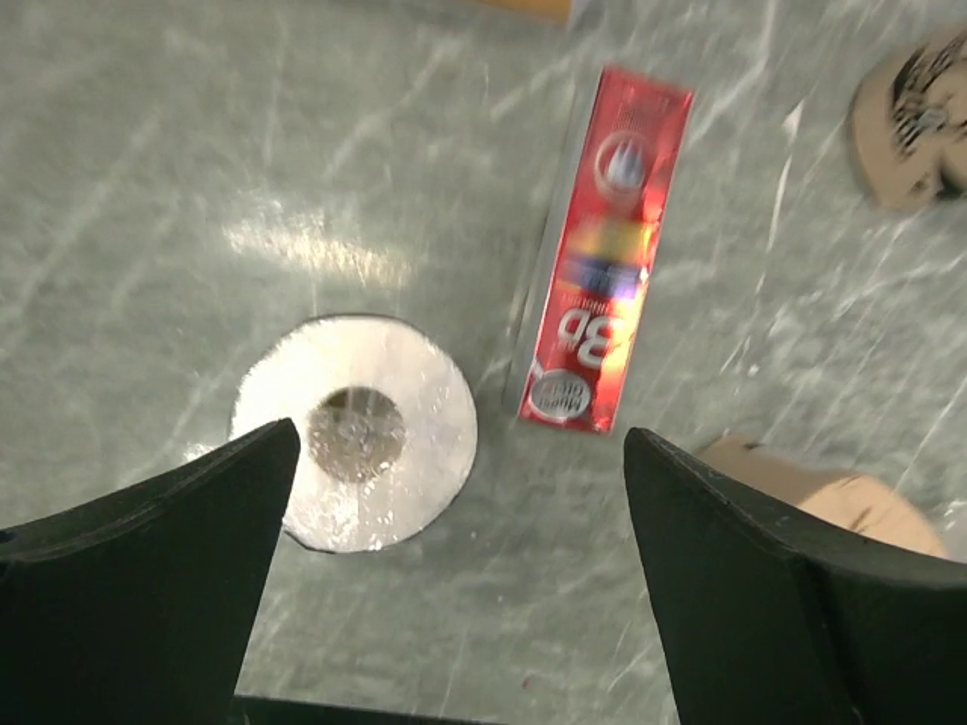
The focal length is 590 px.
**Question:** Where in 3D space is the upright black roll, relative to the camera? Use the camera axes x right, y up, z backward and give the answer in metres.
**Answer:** (-0.052, -0.027, -0.244)

